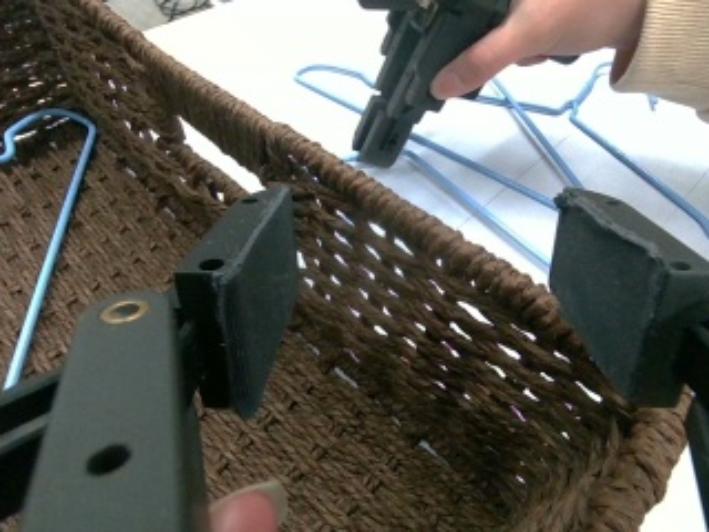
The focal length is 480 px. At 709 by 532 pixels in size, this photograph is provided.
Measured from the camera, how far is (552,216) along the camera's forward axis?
0.30 metres

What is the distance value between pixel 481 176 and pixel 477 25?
10.6 centimetres

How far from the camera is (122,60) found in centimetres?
23.6

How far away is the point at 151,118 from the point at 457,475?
0.22 m

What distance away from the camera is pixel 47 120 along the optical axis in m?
0.34

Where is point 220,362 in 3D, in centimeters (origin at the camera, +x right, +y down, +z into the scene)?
(-2.2, 1.6, 8.3)

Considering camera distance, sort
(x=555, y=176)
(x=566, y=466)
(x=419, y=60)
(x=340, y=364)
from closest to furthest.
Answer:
1. (x=566, y=466)
2. (x=340, y=364)
3. (x=419, y=60)
4. (x=555, y=176)

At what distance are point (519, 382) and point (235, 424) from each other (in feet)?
0.43

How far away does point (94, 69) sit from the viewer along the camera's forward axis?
0.894ft

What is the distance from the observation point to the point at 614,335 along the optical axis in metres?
0.09

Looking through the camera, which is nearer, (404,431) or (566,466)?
(566,466)

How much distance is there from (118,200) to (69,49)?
0.09 meters

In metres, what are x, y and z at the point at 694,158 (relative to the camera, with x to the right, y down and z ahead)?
(0.250, -0.079, 0.332)

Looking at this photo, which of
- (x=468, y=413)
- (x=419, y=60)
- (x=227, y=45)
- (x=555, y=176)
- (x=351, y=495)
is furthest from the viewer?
(x=227, y=45)

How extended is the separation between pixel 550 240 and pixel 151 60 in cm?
23.0

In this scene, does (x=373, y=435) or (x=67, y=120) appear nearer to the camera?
(x=373, y=435)

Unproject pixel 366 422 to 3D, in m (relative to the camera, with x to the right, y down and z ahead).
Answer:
(0.006, 0.070, 0.215)

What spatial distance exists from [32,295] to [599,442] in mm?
272

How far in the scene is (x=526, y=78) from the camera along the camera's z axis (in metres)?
0.40

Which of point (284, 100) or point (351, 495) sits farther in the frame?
point (284, 100)

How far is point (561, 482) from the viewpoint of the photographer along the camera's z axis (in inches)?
5.08

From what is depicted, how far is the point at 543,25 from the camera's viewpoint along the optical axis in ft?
0.78

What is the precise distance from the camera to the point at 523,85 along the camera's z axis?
15.43 inches
